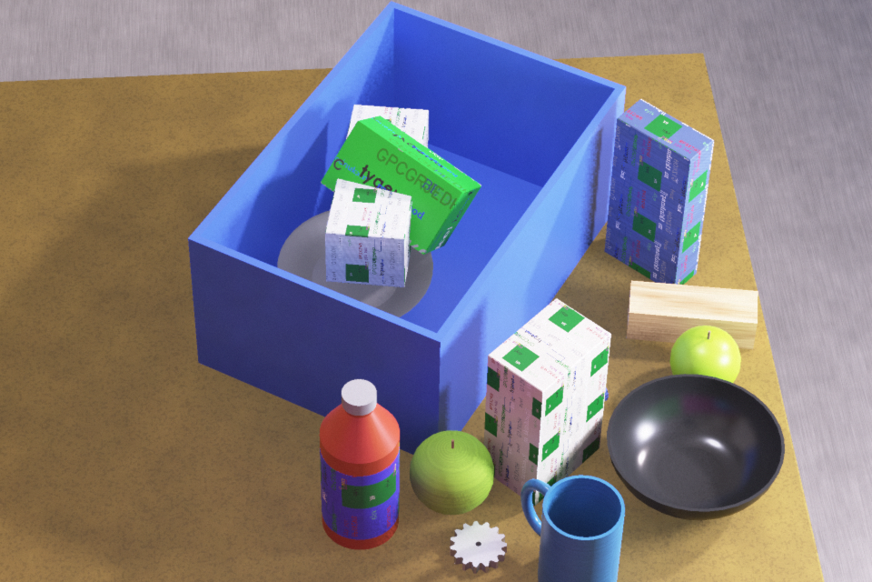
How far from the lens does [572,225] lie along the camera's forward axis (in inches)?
94.15

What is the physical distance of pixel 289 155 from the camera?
2355 mm

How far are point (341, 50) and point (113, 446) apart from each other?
1420 millimetres

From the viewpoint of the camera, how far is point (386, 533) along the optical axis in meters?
2.206

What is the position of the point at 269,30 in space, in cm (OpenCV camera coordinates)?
(-24.6, -38.4, 363.4)

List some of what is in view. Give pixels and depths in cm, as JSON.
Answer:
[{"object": "bottle", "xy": [360, 469], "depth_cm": 212.6}, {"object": "box", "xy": [658, 194], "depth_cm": 235.7}]

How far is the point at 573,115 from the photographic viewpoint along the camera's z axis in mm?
2433

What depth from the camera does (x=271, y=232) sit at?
7.818ft

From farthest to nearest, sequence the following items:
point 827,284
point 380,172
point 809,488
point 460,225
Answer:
point 827,284, point 809,488, point 460,225, point 380,172

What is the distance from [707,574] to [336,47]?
1588 millimetres

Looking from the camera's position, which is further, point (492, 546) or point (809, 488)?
point (809, 488)

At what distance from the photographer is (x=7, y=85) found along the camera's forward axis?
8.603 ft

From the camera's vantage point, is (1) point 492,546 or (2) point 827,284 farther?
(2) point 827,284

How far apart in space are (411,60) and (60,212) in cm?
38.8

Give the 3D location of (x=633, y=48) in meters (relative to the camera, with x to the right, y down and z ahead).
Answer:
(0.290, -0.356, 3.619)

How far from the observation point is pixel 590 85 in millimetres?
2395

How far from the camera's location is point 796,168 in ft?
11.320

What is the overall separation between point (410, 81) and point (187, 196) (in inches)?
10.08
